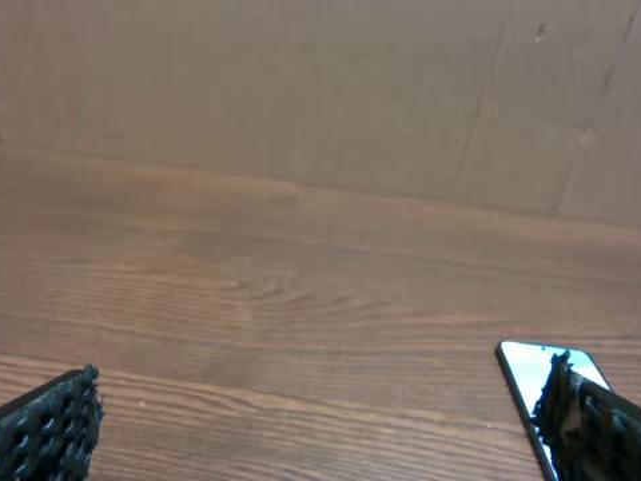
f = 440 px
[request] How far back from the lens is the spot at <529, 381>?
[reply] 0.330m
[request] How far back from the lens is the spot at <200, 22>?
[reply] 0.536m
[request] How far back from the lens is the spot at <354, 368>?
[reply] 0.331m
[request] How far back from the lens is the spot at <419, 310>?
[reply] 0.402m
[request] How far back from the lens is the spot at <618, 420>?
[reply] 0.074m
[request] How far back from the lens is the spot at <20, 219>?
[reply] 0.454m
